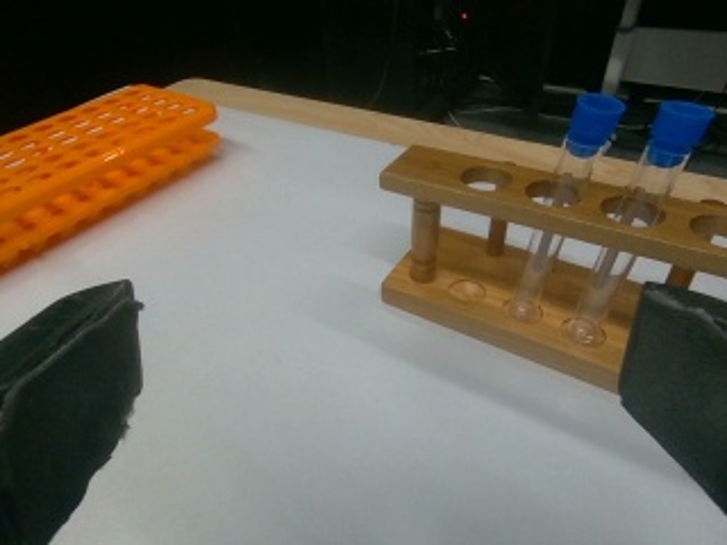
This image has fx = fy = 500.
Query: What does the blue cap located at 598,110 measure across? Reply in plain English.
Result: The width across the blue cap located at 598,110 works out to 0.6 inches.
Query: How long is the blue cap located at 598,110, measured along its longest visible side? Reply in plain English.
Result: Measured along its longest side, the blue cap located at 598,110 is about 0.9 inches.
